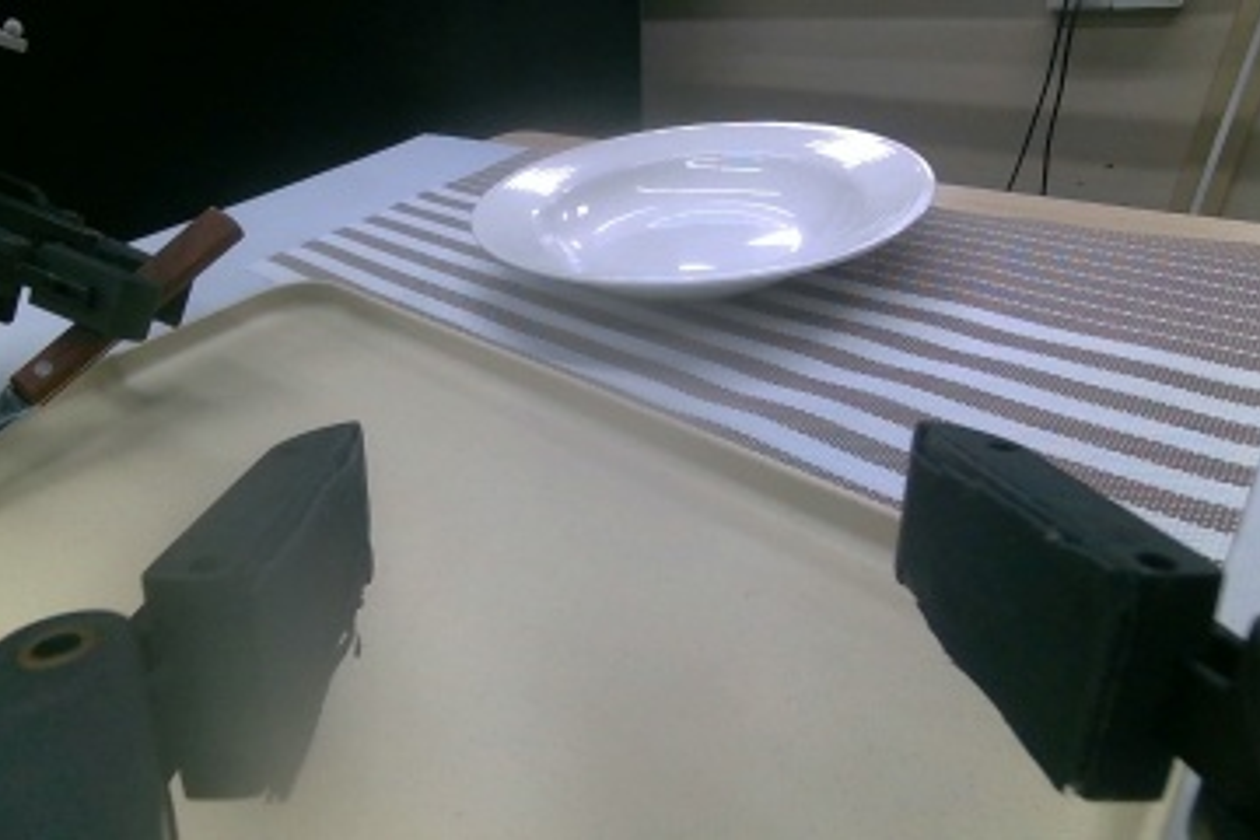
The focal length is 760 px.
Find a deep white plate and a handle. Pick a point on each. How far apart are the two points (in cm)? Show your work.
Deep white plate: at (694, 211), depth ~ 39.8 cm
Handle: at (215, 232), depth ~ 29.7 cm
Offset in the image plane ~ 20.8 cm
Depth offset = 39.8 - 29.7 = 10.1 cm
Distance = sqrt(offset in the image plane**2 + depth offset**2) = sqrt(20.8**2 + 10.1**2) = 23.1 cm
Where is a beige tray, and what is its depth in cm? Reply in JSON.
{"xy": [652, 670], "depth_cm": 18.1}
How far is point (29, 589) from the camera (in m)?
0.232
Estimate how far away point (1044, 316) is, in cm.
29.0
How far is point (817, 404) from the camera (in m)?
0.262
